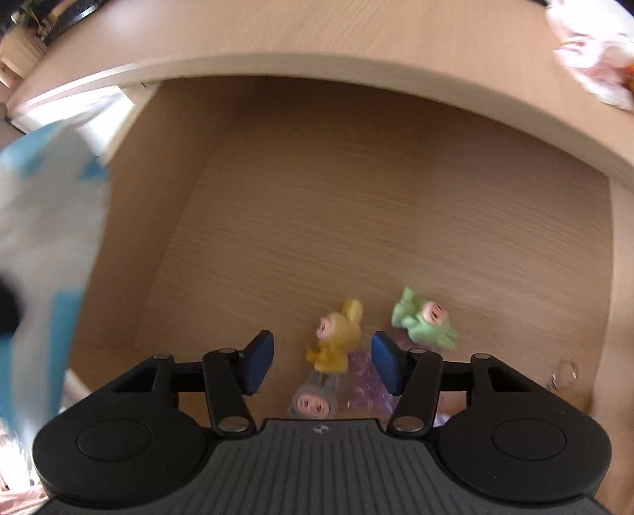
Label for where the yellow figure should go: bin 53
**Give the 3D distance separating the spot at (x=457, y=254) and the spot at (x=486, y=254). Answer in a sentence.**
The distance is about 2.3 cm.

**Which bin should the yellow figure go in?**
Bin 53

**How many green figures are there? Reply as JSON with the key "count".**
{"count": 1}

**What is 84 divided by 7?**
84 divided by 7 is 12.

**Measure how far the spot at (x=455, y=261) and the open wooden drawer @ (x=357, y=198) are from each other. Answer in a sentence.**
It's about 8.5 cm.

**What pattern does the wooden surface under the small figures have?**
A fine wood grain

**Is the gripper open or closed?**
The gripper is open, with a gap between its two fingers.

